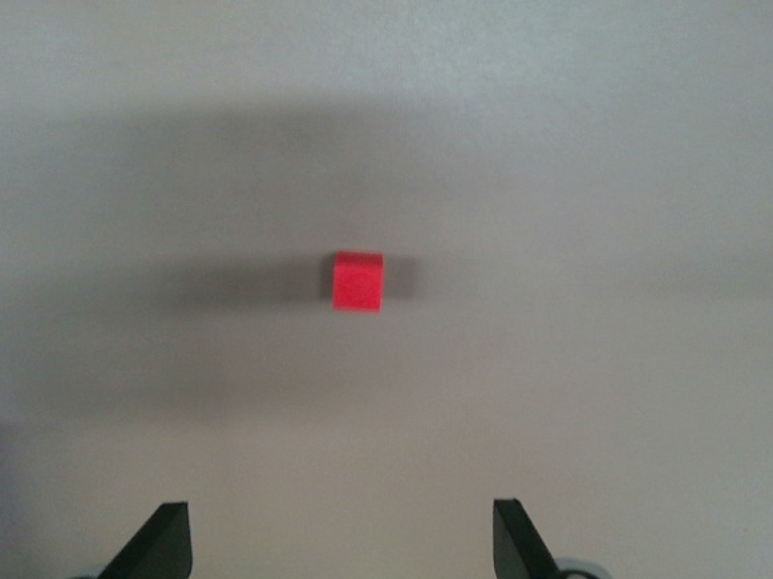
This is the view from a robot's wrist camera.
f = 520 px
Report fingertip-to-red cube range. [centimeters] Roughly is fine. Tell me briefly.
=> Around 23cm, I'd say.
